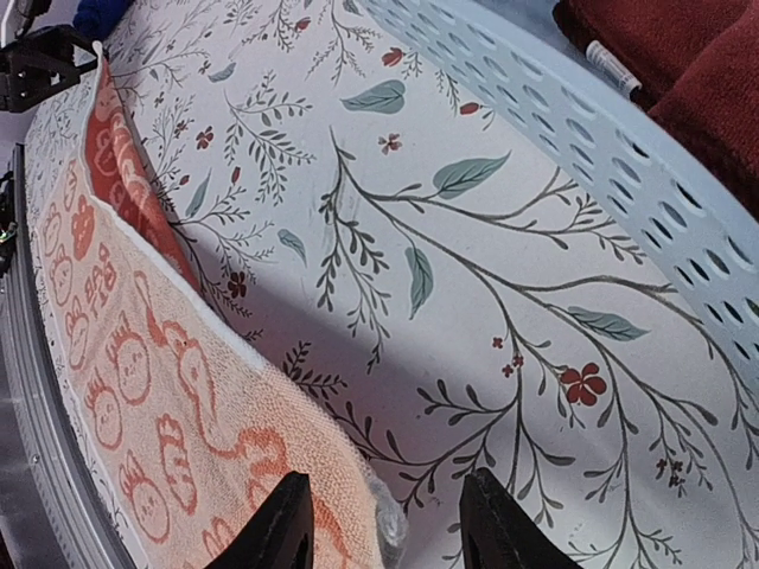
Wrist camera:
Determine which is closer to the fingertips between the cloth at pixel (198, 426) and the towel at pixel (657, 36). Return JSON.

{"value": "cloth"}

